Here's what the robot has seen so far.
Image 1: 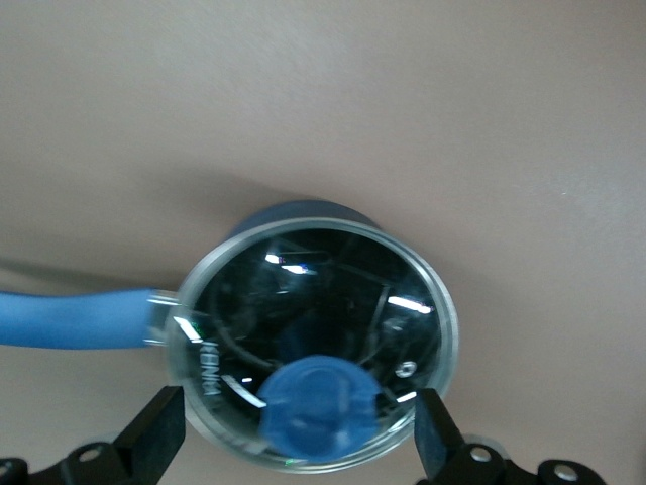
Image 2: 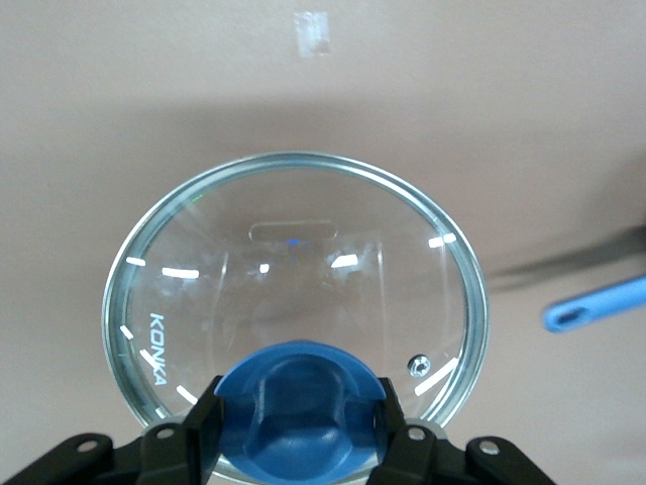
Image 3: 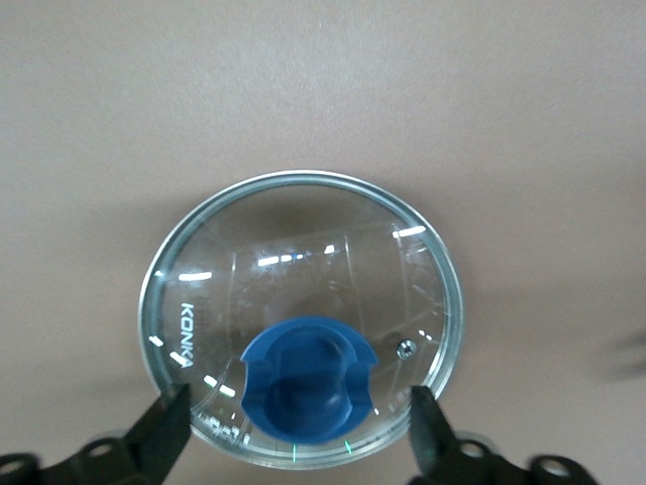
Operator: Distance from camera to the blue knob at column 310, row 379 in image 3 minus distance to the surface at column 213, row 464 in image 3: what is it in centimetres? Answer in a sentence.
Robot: My estimate is -5.4 cm.
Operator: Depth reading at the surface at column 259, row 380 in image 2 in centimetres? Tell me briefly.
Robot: Somewhere near 14.9 cm.
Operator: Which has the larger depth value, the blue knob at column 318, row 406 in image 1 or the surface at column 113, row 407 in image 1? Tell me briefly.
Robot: Looks like the surface at column 113, row 407 in image 1.
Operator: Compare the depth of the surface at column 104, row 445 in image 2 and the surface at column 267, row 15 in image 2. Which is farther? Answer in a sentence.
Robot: The more distant is the surface at column 267, row 15 in image 2.
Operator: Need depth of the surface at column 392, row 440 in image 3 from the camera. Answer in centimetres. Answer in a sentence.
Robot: I'd say 24.6 cm.
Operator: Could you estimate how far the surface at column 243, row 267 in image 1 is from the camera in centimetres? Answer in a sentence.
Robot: That's 22.8 cm.
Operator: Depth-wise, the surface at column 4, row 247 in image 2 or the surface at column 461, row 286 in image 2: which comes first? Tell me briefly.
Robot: The surface at column 461, row 286 in image 2, I think.
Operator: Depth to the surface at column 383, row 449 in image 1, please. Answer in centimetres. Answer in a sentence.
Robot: The depth is 24.6 cm.
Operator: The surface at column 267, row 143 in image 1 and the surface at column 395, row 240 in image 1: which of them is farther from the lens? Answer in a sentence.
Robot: The surface at column 267, row 143 in image 1 is more distant.
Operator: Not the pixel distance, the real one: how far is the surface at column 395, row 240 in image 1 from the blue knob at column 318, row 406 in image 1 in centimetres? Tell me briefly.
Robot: 9.8 cm or so.
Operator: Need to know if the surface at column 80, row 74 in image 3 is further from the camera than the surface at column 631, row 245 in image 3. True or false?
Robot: False
